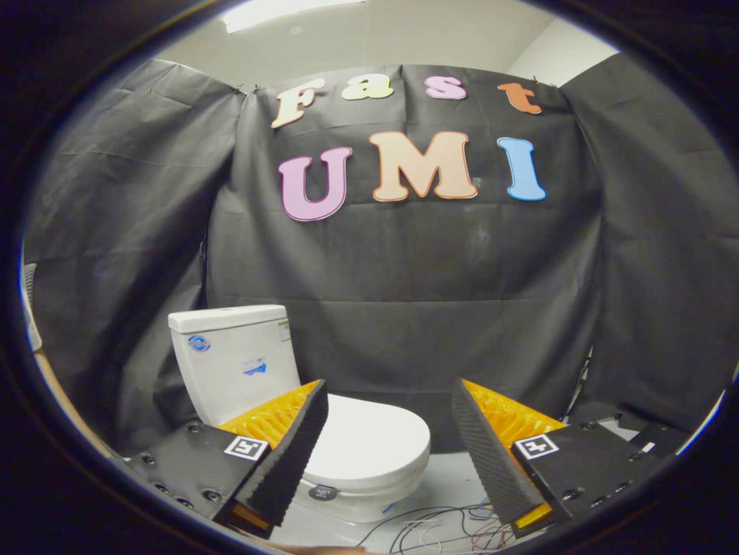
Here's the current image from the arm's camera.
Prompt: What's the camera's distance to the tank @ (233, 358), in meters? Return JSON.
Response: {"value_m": 0.525}

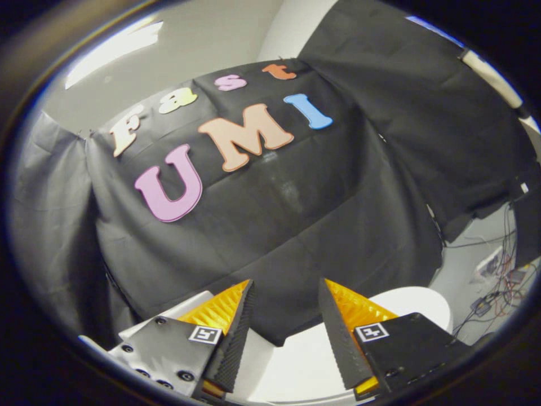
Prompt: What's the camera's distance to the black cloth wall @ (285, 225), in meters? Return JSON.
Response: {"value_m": 0.672}

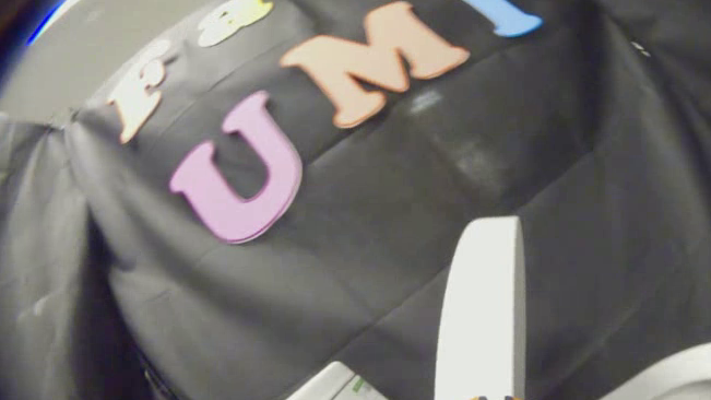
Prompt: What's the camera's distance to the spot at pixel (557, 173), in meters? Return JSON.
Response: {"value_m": 0.649}

